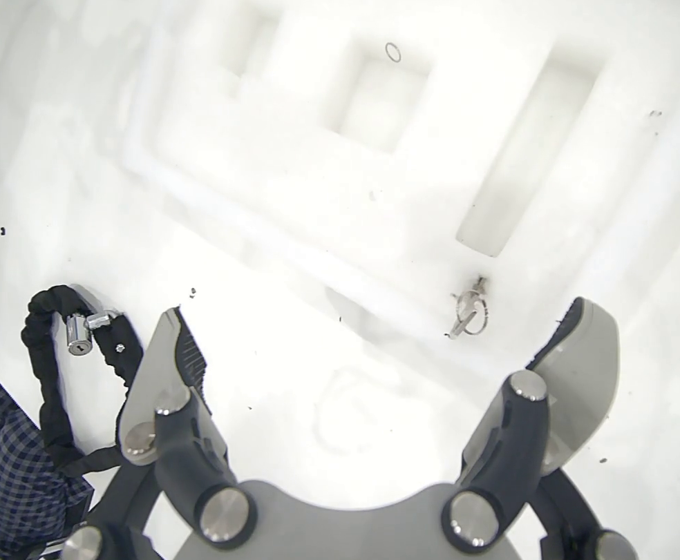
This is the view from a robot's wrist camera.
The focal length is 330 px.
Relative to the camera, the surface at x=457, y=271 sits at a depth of 6in.
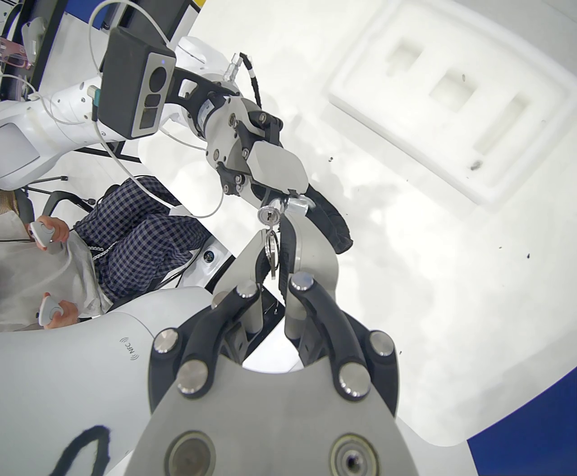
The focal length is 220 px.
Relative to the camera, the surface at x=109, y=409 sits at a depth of 10in.
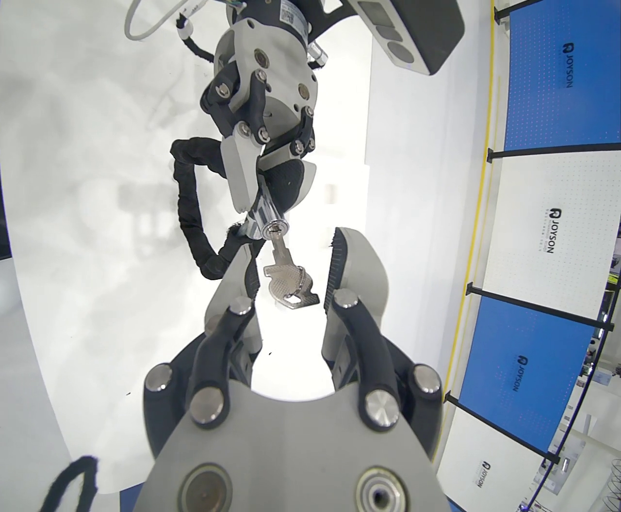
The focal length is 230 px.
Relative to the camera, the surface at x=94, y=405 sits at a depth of 13in.
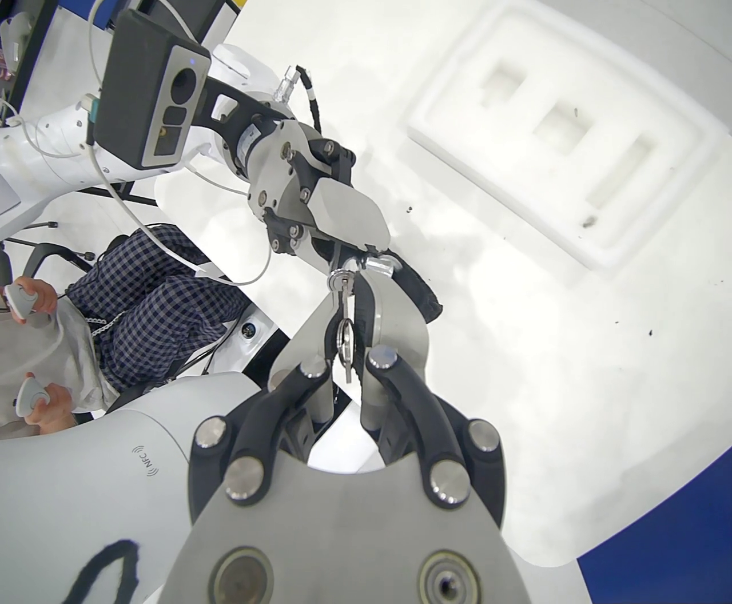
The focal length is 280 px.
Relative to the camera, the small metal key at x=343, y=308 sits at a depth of 5in.
